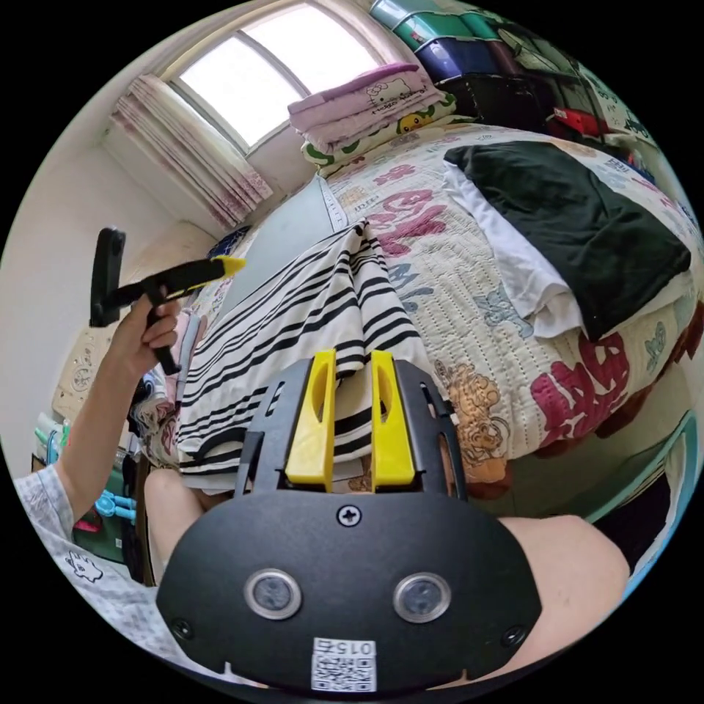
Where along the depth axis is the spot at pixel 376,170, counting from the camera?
71.2cm.

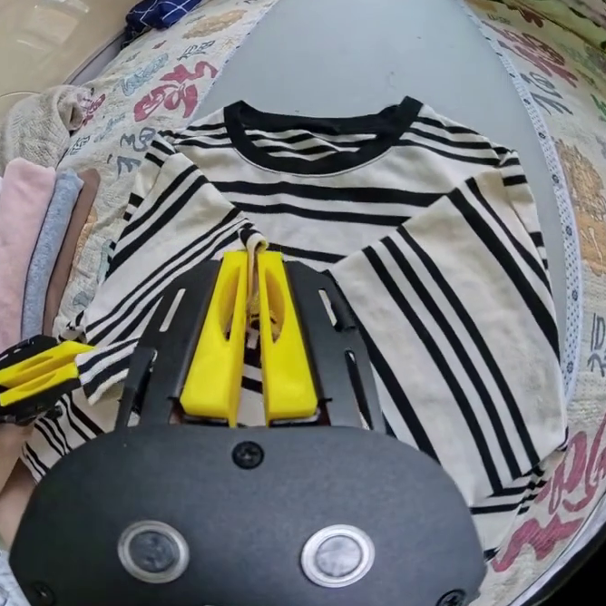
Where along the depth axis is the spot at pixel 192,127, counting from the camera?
22.5cm.

